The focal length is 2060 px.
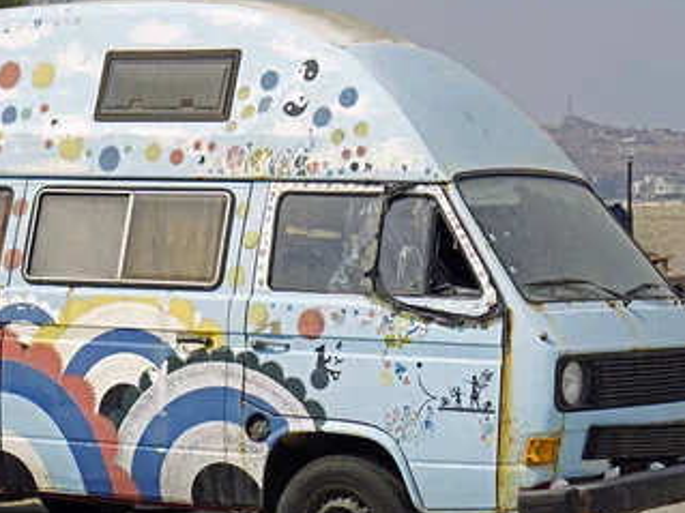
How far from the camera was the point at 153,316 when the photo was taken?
10.8 m

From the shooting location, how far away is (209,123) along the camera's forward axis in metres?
11.0

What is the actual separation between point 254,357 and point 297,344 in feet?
0.85

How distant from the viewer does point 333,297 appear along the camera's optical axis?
1040 cm

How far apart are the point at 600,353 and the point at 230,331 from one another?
192cm

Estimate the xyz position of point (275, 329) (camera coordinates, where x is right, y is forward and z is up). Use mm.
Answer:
(-339, 10486, -372)

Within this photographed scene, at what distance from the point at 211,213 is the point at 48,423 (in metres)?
1.47

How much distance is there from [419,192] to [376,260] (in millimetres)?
406

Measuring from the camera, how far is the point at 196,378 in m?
10.7

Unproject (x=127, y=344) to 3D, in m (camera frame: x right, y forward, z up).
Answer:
(-1.14, 10.89, -0.47)

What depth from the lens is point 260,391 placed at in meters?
10.5

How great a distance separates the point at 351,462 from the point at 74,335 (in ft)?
5.84

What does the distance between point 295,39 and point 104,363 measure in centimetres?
200

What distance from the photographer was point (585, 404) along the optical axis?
9946 mm

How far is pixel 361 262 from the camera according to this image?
1043 cm

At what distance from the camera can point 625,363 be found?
10.2 m

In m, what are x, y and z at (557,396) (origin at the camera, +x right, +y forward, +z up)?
(1.02, 9.78, -0.66)

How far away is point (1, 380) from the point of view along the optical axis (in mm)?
11256
